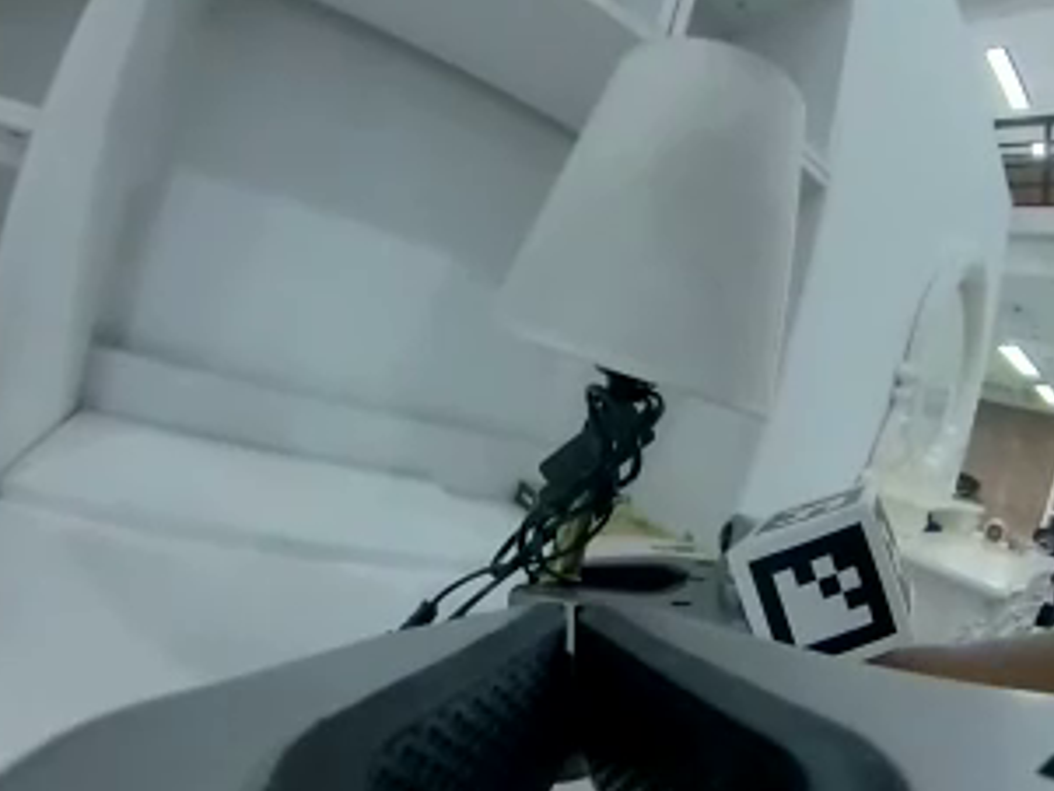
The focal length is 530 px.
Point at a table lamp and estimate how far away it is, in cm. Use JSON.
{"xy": [653, 264], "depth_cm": 21.9}
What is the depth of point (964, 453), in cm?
167.6
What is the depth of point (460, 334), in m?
0.647
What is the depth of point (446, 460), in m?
0.637
